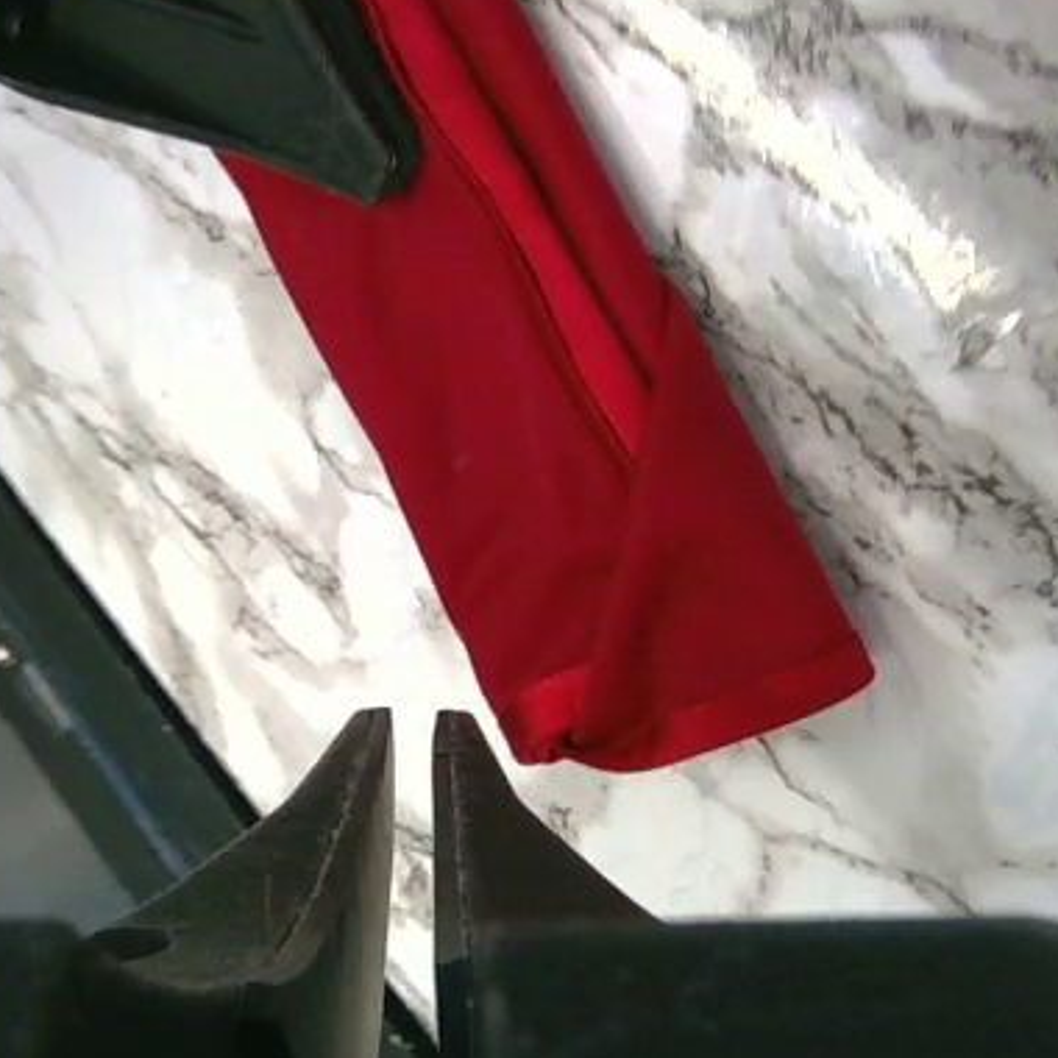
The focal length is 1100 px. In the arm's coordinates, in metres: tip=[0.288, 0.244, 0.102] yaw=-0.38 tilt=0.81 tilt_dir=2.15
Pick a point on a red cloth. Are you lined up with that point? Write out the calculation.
Red cloth: at (633, 586)
Going straight down, the gripper lands at: (662, 580)
Error right in the image ≈ -0.005 m
Error up in the image ≈ -0.002 m
Image right, in the arm's axes = (cos(yaw), sin(yaw)) = (cos(-0.38), sin(-0.38)) = (0.929, -0.371)
Image up, in the arm's axes = (-sin(yaw), cos(yaw)) = (0.371, 0.929)
Move = error right × image right + error up × image up = -0.005 × (0.929, -0.371) + (-0.002) × (0.371, 0.929) = (-0.005, 0.000) m
Target = tip + move = (0.288, 0.244) + (-0.005, 0.000) = (0.283, 0.244) m
Length of the move = √((-0.005)² + 0.000²) = 0.005 m
Lined up (within 0.02 m)? 0.005 < 0.02, so yes
